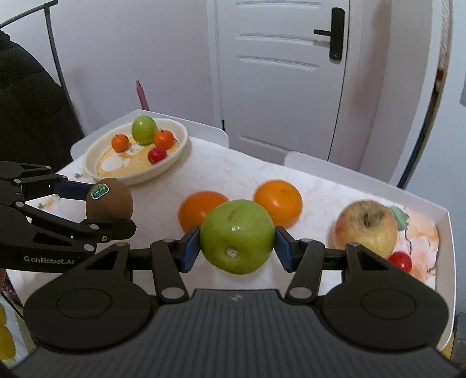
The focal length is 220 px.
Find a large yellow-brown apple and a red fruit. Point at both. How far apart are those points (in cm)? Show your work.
Large yellow-brown apple: pixel (367, 223), depth: about 18.2 cm
Red fruit: pixel (157, 154), depth: about 33.5 cm
Offset in the image plane: about 27.0 cm
Depth offset = 33.5 - 18.2 = 15.3 cm
Distance = sqrt(offset in the image plane^2 + depth offset^2) = sqrt(27.0^2 + 15.3^2) = 31.0 cm
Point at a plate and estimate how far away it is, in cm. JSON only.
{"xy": [130, 166], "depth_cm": 35.0}
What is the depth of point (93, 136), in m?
0.398
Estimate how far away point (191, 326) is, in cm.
4.3
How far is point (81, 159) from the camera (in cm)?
37.3
